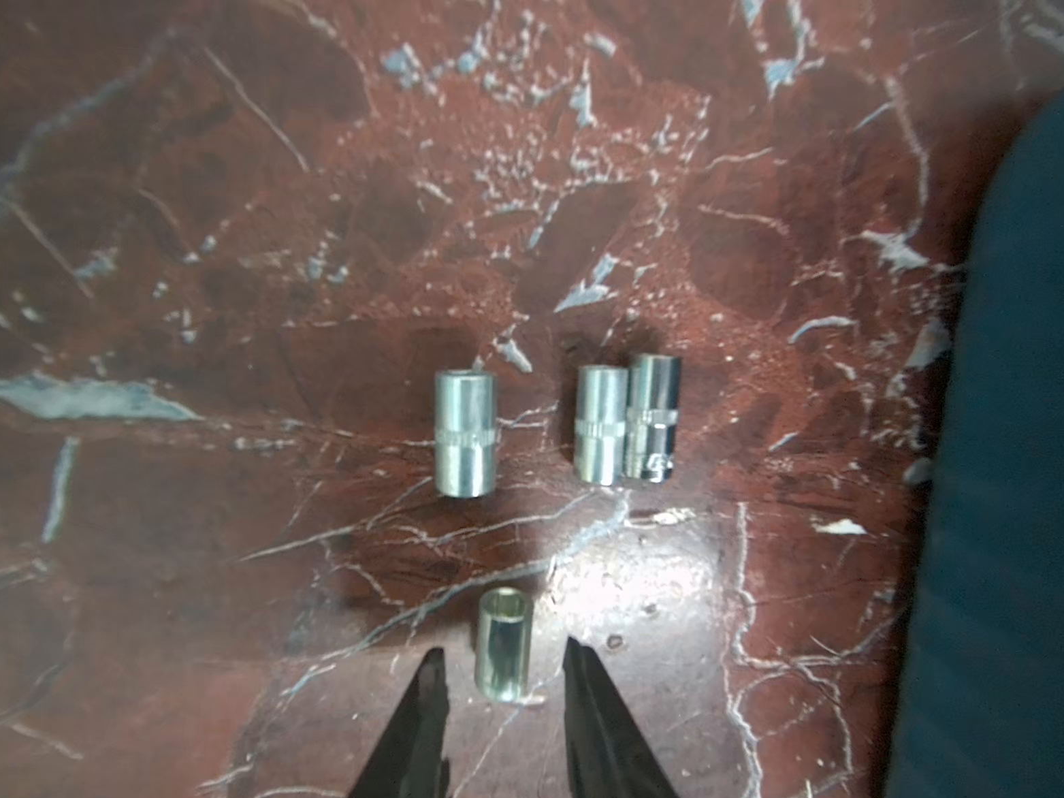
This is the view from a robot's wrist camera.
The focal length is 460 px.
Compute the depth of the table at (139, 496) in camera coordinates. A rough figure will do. 10 cm
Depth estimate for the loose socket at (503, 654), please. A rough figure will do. 10 cm
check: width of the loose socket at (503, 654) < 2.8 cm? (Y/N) Y
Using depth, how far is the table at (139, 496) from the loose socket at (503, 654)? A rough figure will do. 8 cm
